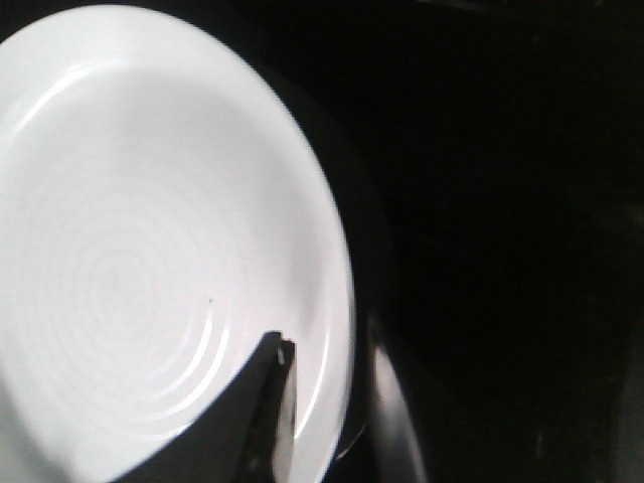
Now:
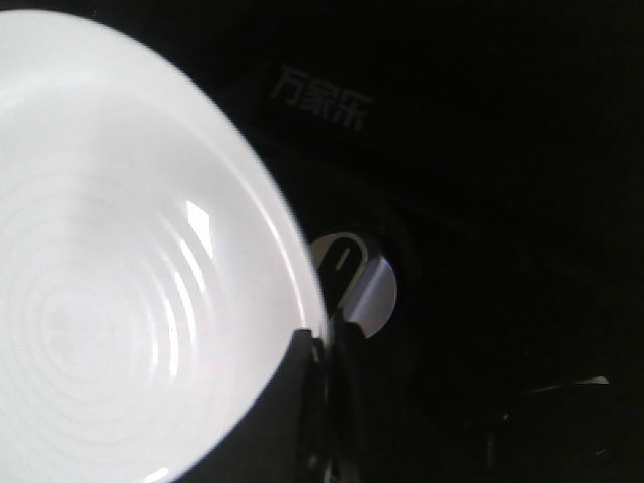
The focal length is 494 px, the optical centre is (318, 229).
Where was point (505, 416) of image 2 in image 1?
out of view
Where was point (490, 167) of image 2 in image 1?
out of view
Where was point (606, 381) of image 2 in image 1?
out of view
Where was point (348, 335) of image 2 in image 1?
on the gripper
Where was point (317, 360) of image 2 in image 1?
on the gripper
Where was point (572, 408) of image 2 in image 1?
out of view
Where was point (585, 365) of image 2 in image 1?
out of view
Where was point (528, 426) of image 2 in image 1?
out of view
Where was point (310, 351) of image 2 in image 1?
on the gripper
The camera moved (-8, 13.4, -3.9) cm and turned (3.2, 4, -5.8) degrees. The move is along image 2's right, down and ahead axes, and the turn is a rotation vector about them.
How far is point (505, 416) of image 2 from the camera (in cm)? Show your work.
Match in image 1: out of view, so can't triangulate
Depth by eye ≈ 18.3 cm
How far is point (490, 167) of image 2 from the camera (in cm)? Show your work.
Match in image 1: out of view, so can't triangulate
Depth by eye ≈ 18.9 cm
